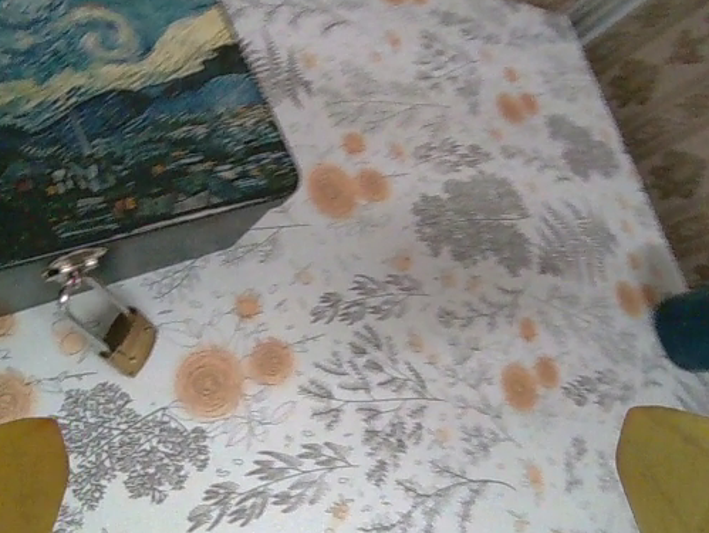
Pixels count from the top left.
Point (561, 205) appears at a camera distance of 59 cm.
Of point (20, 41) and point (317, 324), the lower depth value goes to point (20, 41).
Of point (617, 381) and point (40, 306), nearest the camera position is point (40, 306).
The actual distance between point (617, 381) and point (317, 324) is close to 33 cm.
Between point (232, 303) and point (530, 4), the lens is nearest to point (232, 303).
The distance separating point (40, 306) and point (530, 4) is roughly 69 cm.
